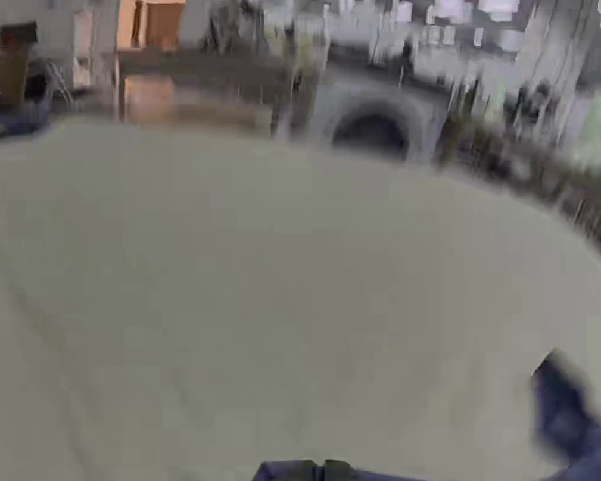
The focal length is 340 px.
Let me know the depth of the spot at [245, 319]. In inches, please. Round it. The spot at [245, 319] sits 12 in from the camera.
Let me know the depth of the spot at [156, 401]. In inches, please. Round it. The spot at [156, 401] sits 8 in from the camera.
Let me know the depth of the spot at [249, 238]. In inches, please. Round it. The spot at [249, 238] sits 17 in from the camera.
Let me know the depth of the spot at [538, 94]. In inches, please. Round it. The spot at [538, 94] sits 138 in from the camera.
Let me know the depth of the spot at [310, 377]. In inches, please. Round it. The spot at [310, 377] sits 11 in from the camera.
